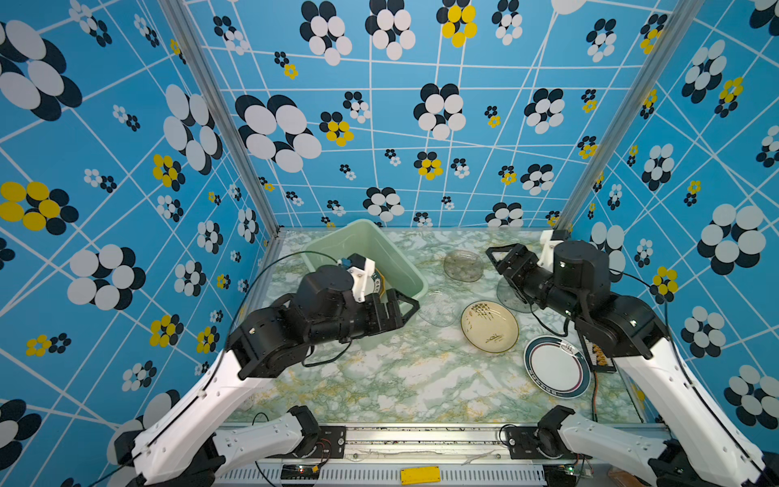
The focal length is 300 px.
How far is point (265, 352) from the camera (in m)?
0.371
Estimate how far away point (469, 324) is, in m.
0.954
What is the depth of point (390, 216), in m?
1.225
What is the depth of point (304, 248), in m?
0.918
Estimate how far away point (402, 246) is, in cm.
117.7
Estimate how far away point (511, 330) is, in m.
0.934
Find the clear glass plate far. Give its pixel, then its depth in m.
(465, 265), 1.114 m
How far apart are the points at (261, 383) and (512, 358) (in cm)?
73.6
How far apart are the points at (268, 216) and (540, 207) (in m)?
1.077
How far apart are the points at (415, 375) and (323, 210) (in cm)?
72.0
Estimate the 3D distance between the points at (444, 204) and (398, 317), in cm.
79.4
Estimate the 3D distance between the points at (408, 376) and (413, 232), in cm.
57.4
